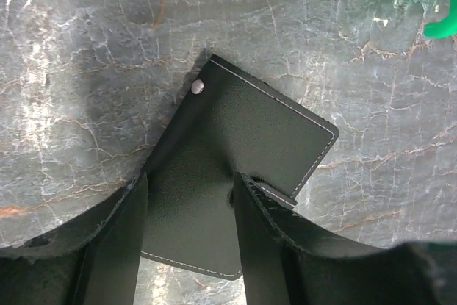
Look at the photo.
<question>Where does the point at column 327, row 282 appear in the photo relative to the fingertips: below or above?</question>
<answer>below</answer>
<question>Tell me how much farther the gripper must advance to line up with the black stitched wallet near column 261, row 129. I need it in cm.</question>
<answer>2.2 cm</answer>
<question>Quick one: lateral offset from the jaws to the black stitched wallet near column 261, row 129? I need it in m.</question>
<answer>0.034 m right</answer>
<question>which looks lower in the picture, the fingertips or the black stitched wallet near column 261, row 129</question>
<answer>the fingertips</answer>
